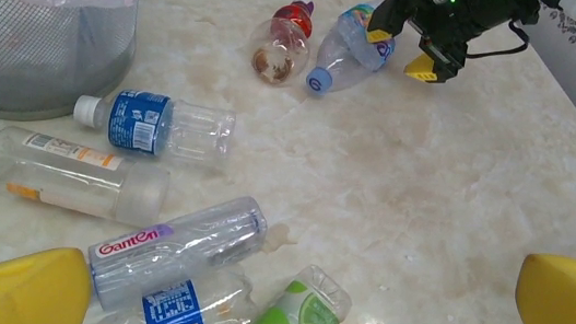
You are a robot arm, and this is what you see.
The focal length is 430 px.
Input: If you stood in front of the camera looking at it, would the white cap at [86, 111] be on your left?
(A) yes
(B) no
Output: B
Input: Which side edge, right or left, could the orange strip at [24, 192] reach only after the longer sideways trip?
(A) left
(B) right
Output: B
